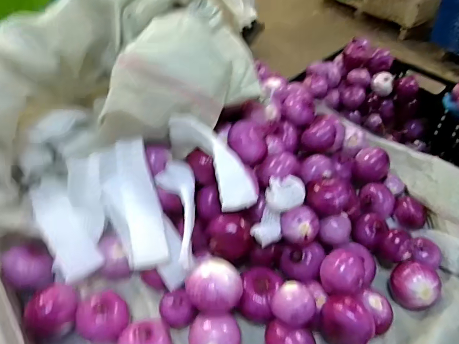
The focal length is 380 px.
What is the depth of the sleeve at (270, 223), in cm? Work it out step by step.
Edge pixels: (292, 175), (264, 247)
Physical size ≈ 14.1 cm
Size in pixels = √((292 − 264)² + (247 − 175)²) = 77 px
Distance = focal length × physical size ÷ size in pixels = 380 × 14.1 ÷ 77 = 69.6 cm
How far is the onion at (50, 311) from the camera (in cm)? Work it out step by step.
Edge pixels: (54, 283), (54, 337)
Physical size ≈ 9.5 cm
Size in pixels = 337 − 283 = 54 px
Distance = focal length × physical size ÷ size in pixels = 380 × 9.5 ÷ 54 = 66.9 cm
